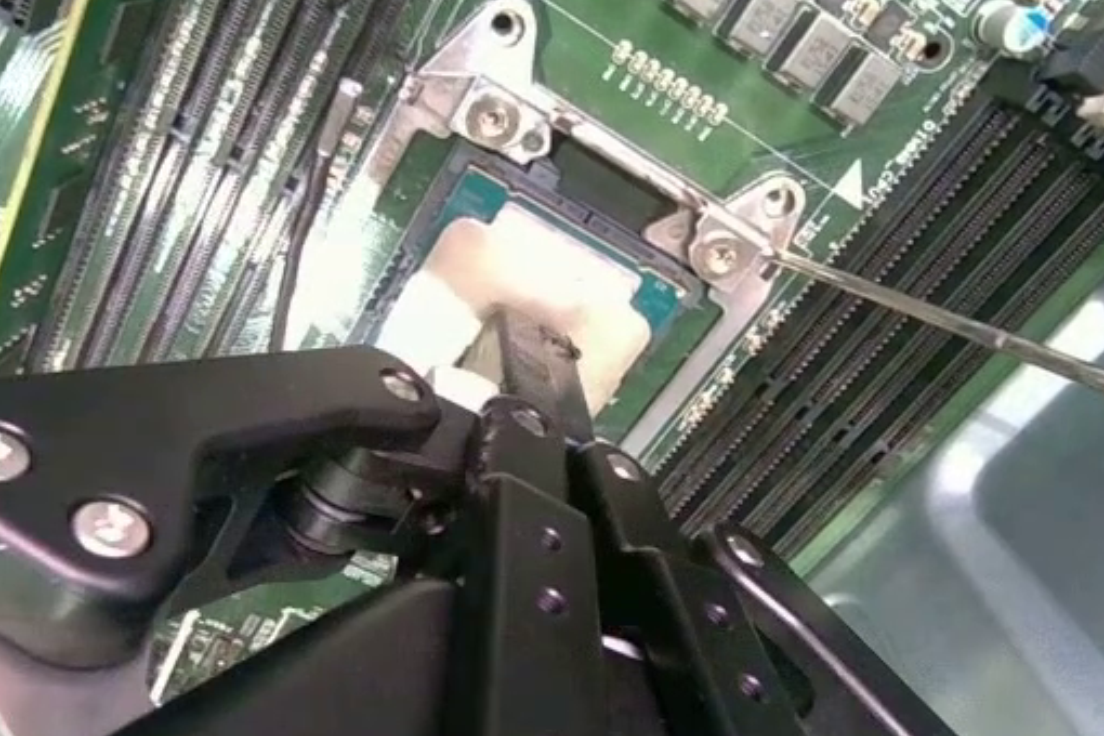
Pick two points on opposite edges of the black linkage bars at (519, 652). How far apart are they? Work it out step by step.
Real span ≈ 1.4 cm
Edge pixels: (451, 652), (600, 652)
Apparent span = 600 - 451 = 149 px
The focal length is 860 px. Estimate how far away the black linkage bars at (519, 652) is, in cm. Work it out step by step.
Depth = focal length · real span / apparent span = 860 · 1.4 / 149 = 8.1 cm
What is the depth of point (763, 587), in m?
0.111
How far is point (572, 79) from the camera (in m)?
0.142
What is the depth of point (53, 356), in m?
0.164
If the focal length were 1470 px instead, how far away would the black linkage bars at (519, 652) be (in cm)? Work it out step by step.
Depth = focal length · real span / apparent span = 1470 · 1.4 / 149 = 13.8 cm
